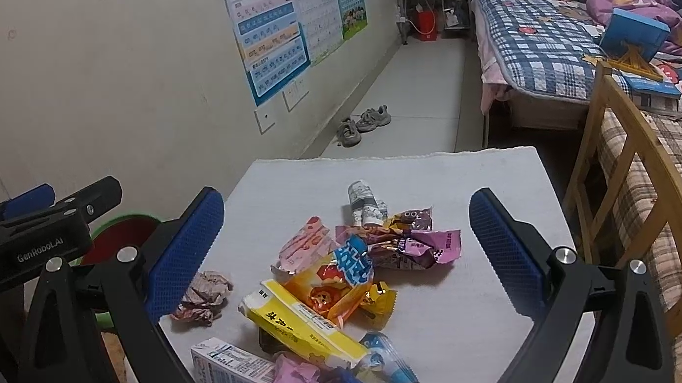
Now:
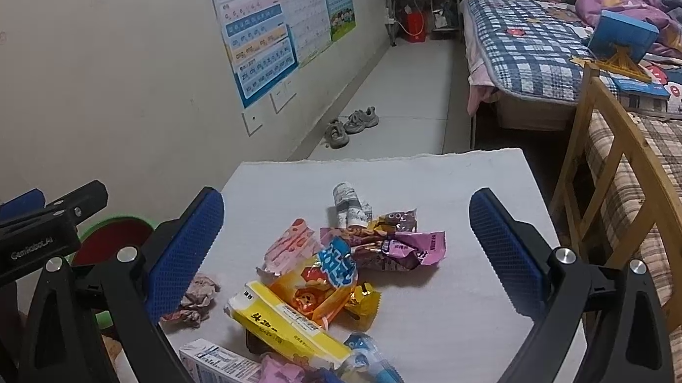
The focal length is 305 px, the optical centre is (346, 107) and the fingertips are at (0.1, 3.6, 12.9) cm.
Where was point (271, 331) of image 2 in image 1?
[286, 330]
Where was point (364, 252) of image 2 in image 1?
[380, 250]
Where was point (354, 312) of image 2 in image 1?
[369, 311]
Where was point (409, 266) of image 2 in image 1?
[425, 264]
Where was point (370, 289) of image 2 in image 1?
[386, 288]
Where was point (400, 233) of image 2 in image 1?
[416, 232]
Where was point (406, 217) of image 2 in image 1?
[422, 215]
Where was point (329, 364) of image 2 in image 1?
[345, 363]
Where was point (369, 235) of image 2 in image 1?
[385, 233]
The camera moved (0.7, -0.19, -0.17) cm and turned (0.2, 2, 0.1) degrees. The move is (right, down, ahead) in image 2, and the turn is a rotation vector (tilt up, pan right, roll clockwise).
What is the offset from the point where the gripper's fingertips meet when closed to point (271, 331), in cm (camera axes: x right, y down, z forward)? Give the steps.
Same point in image 1: (286, 330)
Lens distortion: too large to triangulate
Depth ≈ 20.2 cm
Right of the camera ≈ -6.4 cm
Down from the camera ≈ 19.1 cm
From the fingertips = (right, down, depth) - fingertips = (-6.4, 19.1, 20.2) - (0.1, 3.6, 12.9) = (-6.5, 15.5, 7.3) cm
Between the fingers? no
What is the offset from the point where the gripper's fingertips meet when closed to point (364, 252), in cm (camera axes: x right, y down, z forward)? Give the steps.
Same point in image 1: (380, 250)
Lens distortion: small
With the camera's turn undone = (380, 250) rotated by (-0.2, -2, -0.1) degrees = (370, 251)
Disparity in x = 370 - 364 = 6 px, too small to triangulate
Depth ≈ 31.3 cm
Right of the camera ≈ 2.0 cm
Down from the camera ≈ 16.2 cm
From the fingertips = (right, down, depth) - fingertips = (2.0, 16.2, 31.3) - (0.1, 3.6, 12.9) = (1.9, 12.6, 18.4) cm
Between the fingers? no
